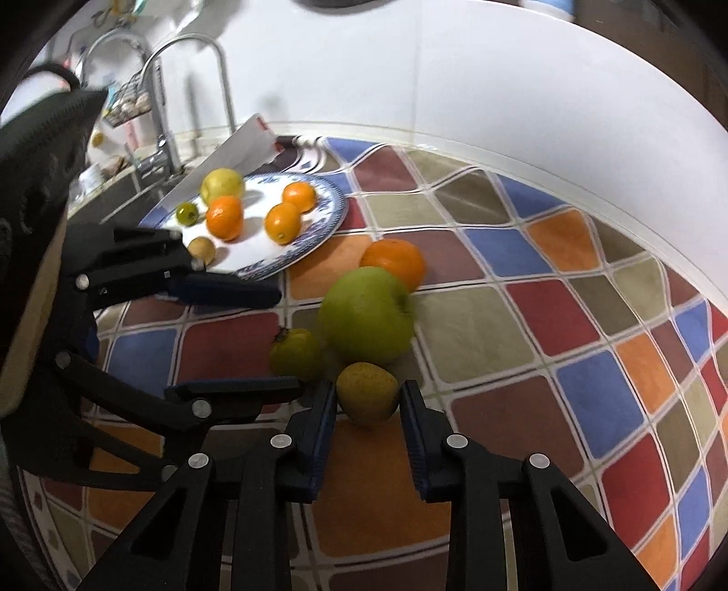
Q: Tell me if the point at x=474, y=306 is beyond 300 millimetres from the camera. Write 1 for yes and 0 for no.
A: 0
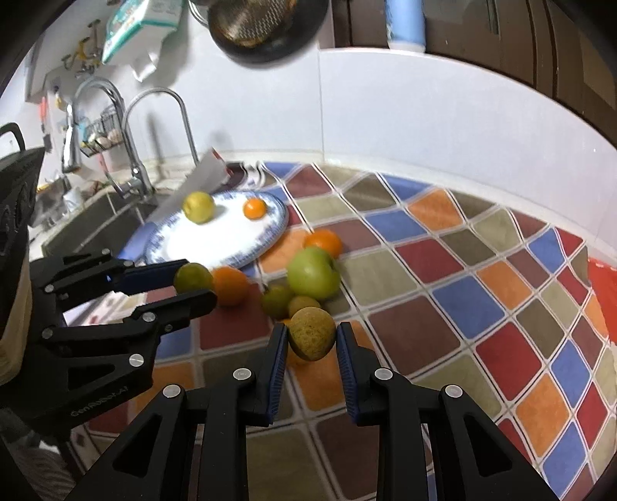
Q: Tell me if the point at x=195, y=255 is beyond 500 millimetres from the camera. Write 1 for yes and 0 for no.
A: 0
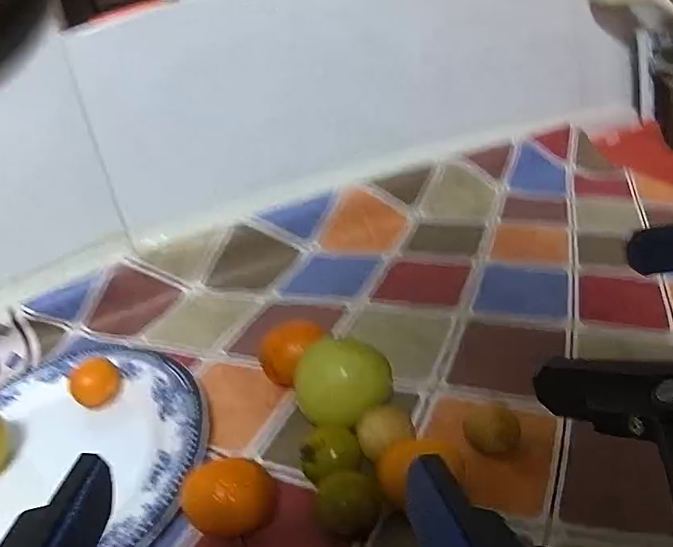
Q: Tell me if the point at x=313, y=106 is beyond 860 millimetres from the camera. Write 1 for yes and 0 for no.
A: 0
